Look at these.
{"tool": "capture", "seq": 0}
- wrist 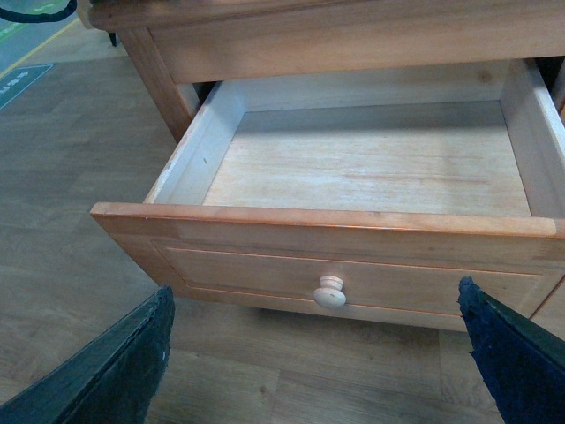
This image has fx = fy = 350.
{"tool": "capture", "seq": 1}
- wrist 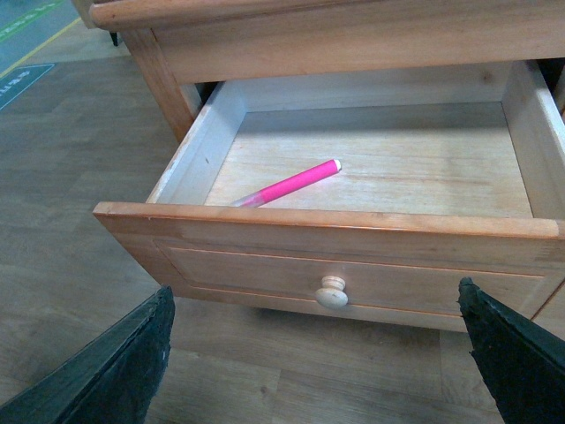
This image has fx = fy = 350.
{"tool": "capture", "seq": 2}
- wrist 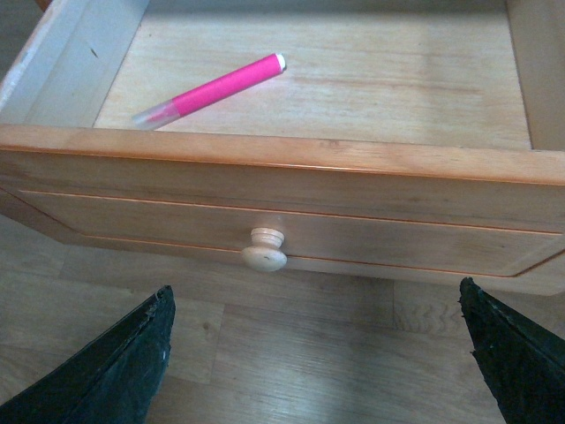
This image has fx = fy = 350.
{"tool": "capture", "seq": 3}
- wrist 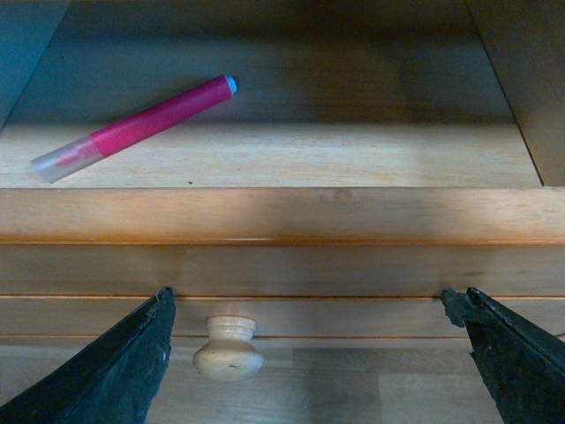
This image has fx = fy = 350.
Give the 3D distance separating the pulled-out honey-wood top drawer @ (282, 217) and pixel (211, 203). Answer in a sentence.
A string stretched from the pulled-out honey-wood top drawer @ (282, 217) to pixel (211, 203) would measure 1.5 cm.
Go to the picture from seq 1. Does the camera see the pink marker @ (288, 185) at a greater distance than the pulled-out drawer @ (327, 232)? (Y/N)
Y
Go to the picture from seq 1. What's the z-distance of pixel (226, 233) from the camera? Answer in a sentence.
From where the picture was taken, pixel (226, 233) is about 25.0 cm away.
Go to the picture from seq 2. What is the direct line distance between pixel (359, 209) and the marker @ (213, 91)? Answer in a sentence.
As the crow flies, pixel (359, 209) to the marker @ (213, 91) is 18.5 cm.
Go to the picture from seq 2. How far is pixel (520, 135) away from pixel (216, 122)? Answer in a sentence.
Measured in 3D, the distance from pixel (520, 135) to pixel (216, 122) is 22.2 cm.
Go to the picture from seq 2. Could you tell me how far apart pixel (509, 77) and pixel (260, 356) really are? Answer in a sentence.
The Euclidean distance from pixel (509, 77) to pixel (260, 356) measures 42.2 cm.
